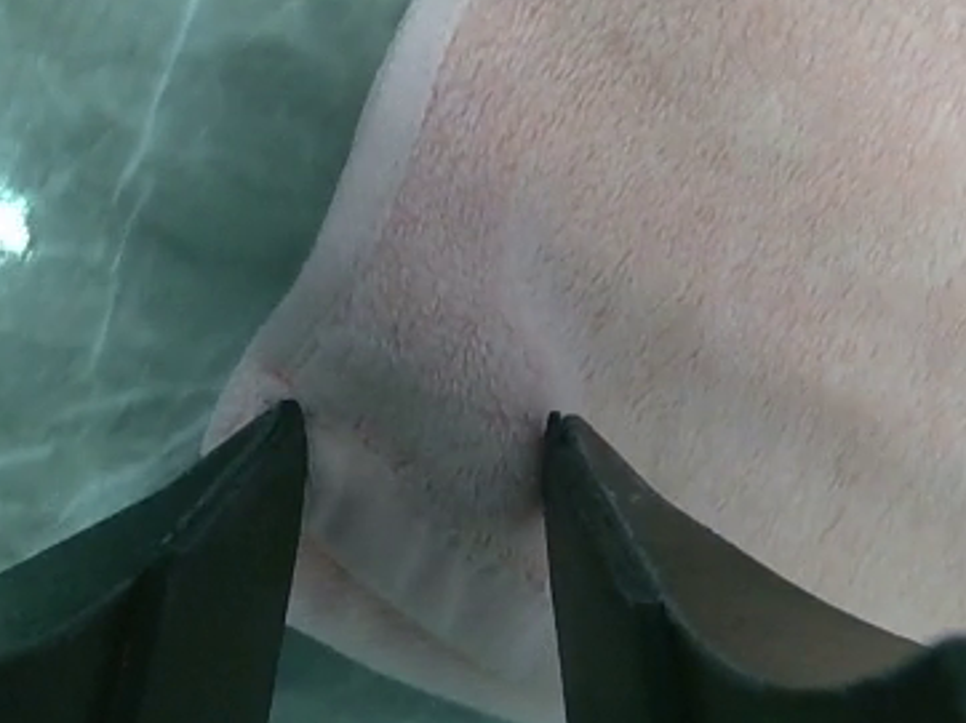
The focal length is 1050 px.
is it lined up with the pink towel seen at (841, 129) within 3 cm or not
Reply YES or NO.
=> NO
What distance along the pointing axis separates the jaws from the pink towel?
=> 3.9 cm
